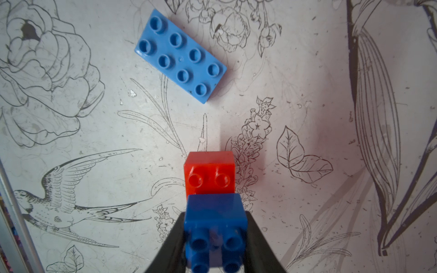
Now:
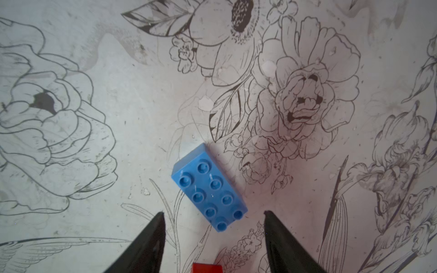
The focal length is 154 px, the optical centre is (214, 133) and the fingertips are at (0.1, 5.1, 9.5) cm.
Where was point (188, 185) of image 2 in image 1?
[152, 53]
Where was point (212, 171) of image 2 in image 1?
[170, 30]
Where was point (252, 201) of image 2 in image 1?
[240, 73]
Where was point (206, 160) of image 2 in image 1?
[158, 16]
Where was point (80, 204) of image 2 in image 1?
[87, 121]
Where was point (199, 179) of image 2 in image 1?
[161, 43]
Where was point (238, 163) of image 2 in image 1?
[208, 29]
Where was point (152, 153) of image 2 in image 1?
[123, 50]
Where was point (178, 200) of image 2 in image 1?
[163, 94]
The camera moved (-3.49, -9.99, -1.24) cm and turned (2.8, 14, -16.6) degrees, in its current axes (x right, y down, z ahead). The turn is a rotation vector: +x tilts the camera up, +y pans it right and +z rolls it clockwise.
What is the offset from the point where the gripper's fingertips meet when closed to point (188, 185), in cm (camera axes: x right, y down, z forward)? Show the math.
Same point in image 1: (152, 53)
Lens distortion: small
Corrected for the turn = (152, 53) rotated by (-2.8, -14, 16.6) degrees = (134, 32)
Parallax in y = 32 - 185 = -153 px
Pixels from centre = 32 - 133 = -101 px
Depth = (focal length × move down - pixels from centre × move ahead) / parallax = (154 × (-9.99) - (-101) × (-1.24)) / (-153) = (-1538.46 - 125.24) / (-153) = -1663.7 / (-153) = 10.9 cm
Right of the camera ≈ -1.8 cm
Down from the camera ≈ 3.4 cm
From the fingertips = (right, down, depth) - fingertips = (-1.8, 3.4, 10.9) - (0.1, 5.1, 9.5) = (-1.9, -1.7, 1.4) cm
Would the fingertips close on that exact spot? no
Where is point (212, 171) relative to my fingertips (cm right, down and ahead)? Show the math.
Same point in image 1: (170, 30)
Lens distortion: small
Corrected for the turn = (170, 30) rotated by (-2.8, -14, 16.6) degrees = (162, 19)
Parallax in y = 19 - 171 = -152 px
Pixels from centre = 19 - 133 = -114 px
Depth = (focal length × move down - pixels from centre × move ahead) / parallax = (154 × (-9.99) - (-114) × (-1.24)) / (-152) = (-1538.46 - 141.36) / (-152) = -1679.82 / (-152) = 11.1 cm
Right of the camera ≈ -0.2 cm
Down from the camera ≈ 2.5 cm
From the fingertips = (right, down, depth) - fingertips = (-0.2, 2.5, 11.1) - (0.1, 5.1, 9.5) = (-0.3, -2.6, 1.6) cm
Would the fingertips close on that exact spot? no
